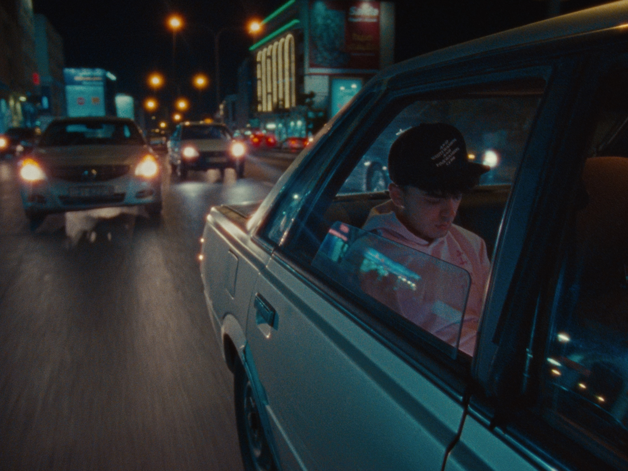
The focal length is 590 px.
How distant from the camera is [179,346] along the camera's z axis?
13.0 feet

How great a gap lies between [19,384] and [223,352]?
4.82 ft

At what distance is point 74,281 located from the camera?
18.7ft

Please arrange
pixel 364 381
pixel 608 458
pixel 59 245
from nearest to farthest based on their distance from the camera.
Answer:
pixel 608 458, pixel 364 381, pixel 59 245

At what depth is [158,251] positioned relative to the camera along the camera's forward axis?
7.14 m

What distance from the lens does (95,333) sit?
4195 mm

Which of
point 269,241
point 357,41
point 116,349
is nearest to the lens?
point 269,241

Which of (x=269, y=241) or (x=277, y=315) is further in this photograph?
(x=269, y=241)

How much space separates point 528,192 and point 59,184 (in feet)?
27.8

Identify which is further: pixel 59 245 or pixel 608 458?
pixel 59 245

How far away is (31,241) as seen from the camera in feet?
25.4

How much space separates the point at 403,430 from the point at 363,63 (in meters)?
62.9

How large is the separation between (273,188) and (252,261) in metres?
0.35

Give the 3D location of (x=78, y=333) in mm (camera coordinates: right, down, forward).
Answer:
(-1684, 702, 4190)

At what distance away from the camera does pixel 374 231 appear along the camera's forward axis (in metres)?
1.97

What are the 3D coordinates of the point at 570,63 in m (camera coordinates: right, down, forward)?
(0.46, -0.30, 1.05)

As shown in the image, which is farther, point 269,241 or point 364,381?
point 269,241

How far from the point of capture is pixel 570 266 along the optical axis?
1.17 meters

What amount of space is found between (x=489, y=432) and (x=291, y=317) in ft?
2.69

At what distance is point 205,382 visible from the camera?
3380 millimetres

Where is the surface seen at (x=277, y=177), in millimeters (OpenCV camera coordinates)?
(-1131, -1787, 18041)

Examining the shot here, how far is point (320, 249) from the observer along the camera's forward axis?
192cm

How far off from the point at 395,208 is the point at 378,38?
6321 centimetres
